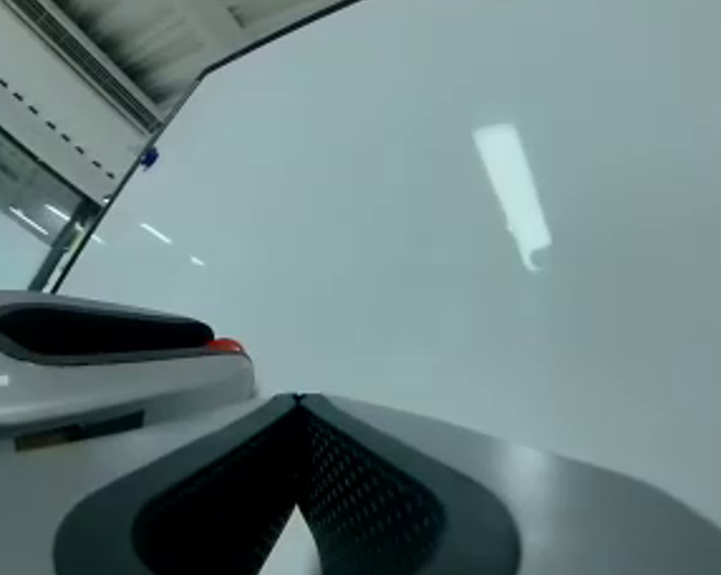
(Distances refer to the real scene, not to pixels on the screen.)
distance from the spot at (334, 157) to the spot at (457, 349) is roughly 14 cm
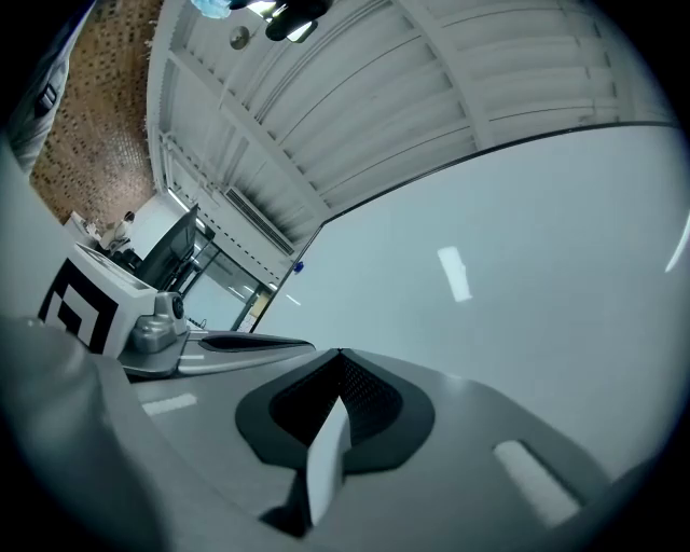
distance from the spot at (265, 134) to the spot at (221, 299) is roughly 351 cm
